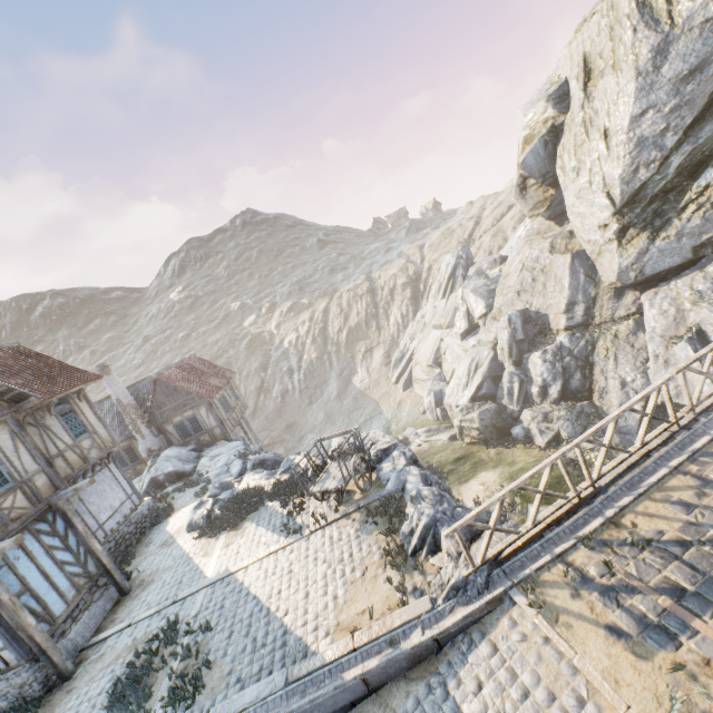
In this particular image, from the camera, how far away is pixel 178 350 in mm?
75000

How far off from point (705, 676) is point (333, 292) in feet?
229

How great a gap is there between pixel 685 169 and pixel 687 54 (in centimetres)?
446

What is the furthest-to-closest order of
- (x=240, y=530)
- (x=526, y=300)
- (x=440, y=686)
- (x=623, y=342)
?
(x=526, y=300)
(x=623, y=342)
(x=240, y=530)
(x=440, y=686)

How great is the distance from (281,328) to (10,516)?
2311 inches

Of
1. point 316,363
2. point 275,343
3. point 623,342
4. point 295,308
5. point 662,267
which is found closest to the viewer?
point 662,267

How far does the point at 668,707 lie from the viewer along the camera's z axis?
4.20 m

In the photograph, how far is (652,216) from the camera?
17969 mm

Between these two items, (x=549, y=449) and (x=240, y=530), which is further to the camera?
(x=549, y=449)

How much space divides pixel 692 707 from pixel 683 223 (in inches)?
797

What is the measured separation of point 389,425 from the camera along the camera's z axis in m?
36.9

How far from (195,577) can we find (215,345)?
63984mm

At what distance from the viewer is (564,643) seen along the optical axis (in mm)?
5238

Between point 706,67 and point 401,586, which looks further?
point 706,67

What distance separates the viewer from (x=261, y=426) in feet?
155

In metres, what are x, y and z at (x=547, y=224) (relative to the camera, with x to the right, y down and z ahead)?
(15.30, -10.57, 28.55)

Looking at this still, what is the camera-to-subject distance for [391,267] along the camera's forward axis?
214 ft

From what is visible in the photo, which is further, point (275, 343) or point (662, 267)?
point (275, 343)

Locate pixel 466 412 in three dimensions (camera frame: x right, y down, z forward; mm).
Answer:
(8248, 4229, 26797)

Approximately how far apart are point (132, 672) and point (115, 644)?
8.22ft

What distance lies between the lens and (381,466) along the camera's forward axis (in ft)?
39.3

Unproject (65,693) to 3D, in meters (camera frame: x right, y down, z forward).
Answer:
(-7.39, 8.55, 9.05)

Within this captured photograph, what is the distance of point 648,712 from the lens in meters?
4.23
